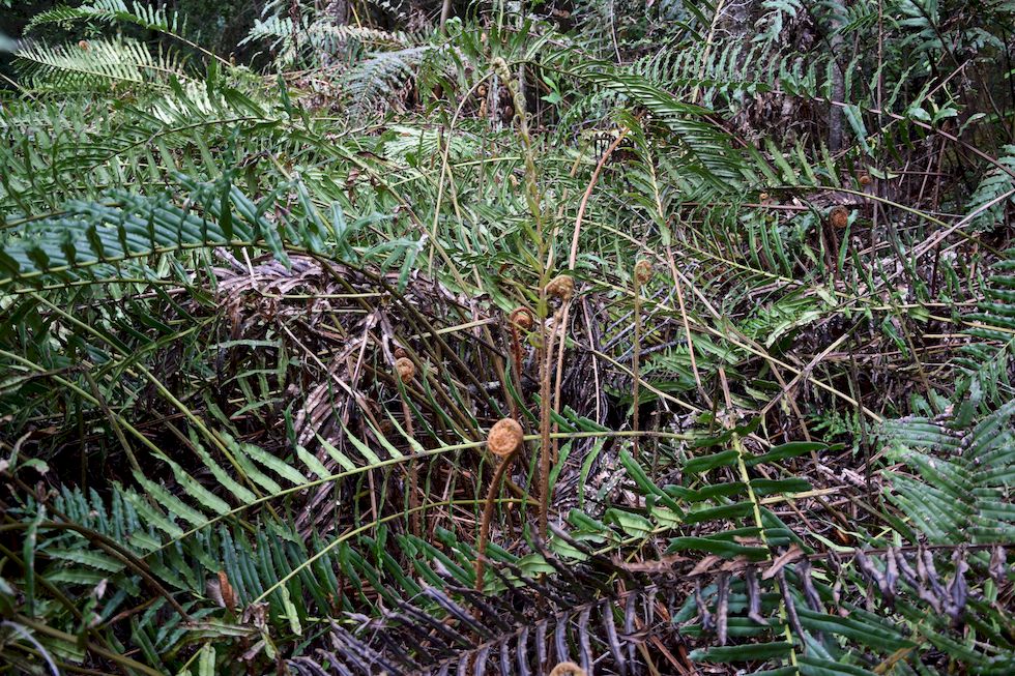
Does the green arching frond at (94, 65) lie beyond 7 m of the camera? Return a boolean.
False
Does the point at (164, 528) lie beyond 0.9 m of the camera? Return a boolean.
True
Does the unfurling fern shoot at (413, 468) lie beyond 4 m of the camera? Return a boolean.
False
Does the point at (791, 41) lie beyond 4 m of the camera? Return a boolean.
False
